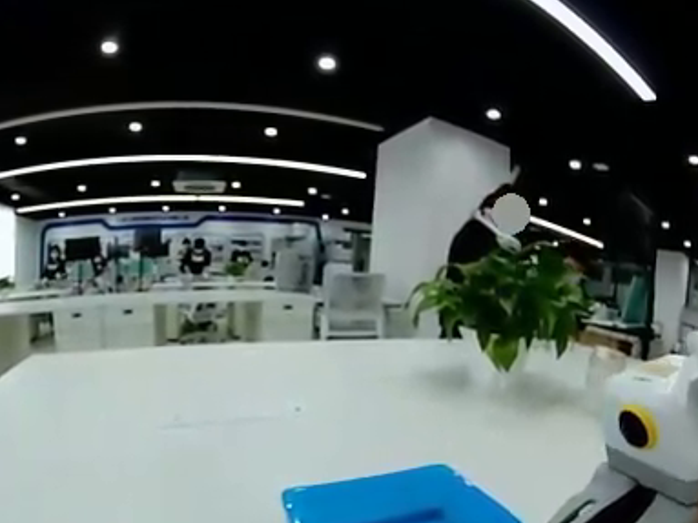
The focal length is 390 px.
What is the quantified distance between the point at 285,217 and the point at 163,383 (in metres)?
4.847

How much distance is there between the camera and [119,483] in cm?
31.3

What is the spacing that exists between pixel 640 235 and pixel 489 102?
2.085 meters

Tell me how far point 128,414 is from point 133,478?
0.211m

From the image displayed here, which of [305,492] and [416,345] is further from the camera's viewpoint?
[416,345]

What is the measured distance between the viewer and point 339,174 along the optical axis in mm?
5342

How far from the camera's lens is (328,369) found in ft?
2.862

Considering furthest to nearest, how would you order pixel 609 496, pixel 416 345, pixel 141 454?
pixel 416 345
pixel 141 454
pixel 609 496

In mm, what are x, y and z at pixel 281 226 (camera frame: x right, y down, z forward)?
(-942, -513, 5402)

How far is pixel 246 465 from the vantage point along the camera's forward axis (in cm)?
39.5

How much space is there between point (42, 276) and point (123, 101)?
340.4cm

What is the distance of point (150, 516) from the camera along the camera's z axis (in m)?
0.268

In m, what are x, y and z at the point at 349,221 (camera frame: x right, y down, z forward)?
(0.000, -0.579, 5.501)

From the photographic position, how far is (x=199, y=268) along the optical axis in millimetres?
5115

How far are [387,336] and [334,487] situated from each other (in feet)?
9.605

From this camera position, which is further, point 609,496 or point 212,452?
point 212,452

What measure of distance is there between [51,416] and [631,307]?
215.1 cm

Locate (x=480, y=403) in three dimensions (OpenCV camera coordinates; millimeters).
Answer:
(256, 265, 674)

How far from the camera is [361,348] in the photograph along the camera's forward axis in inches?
44.18

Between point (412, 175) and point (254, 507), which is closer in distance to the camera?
point (254, 507)

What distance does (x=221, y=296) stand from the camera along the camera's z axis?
2.906m

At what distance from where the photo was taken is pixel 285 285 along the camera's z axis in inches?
141.38

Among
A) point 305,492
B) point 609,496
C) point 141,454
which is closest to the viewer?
point 609,496
